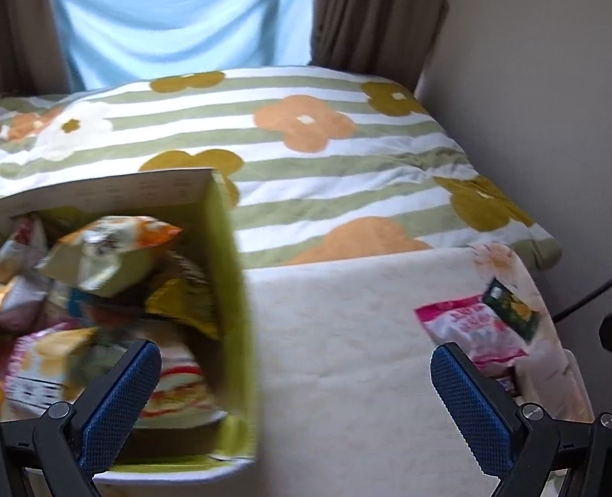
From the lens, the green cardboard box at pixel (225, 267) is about 25 cm away.
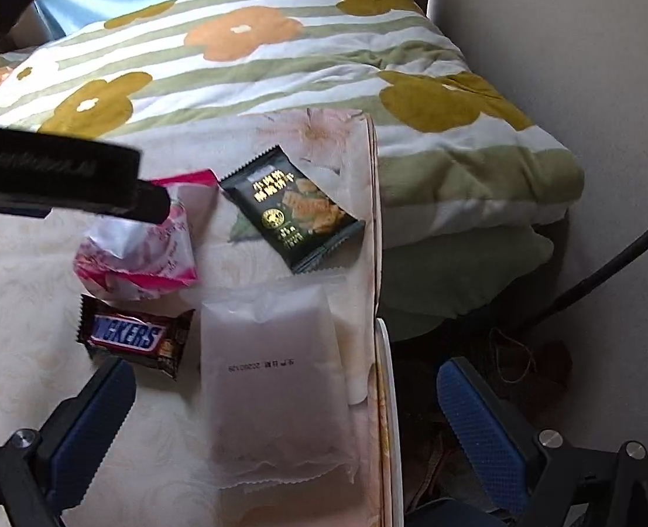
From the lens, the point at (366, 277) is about 19 cm away.
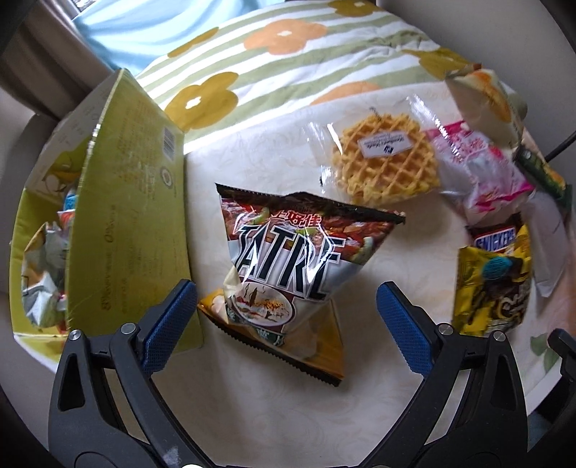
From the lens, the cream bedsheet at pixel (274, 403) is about 14 cm away.
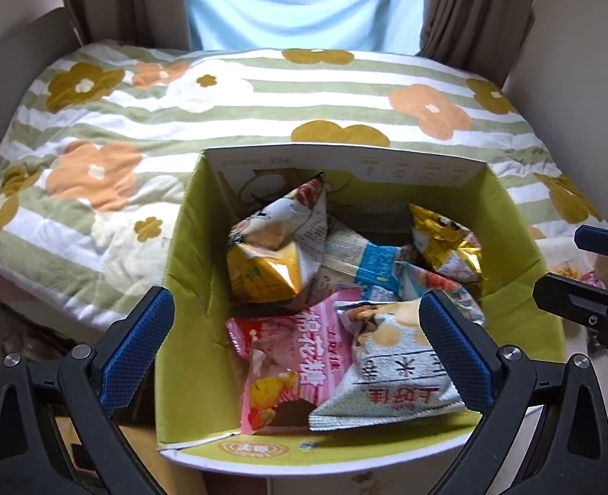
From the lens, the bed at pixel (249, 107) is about 74 cm away.
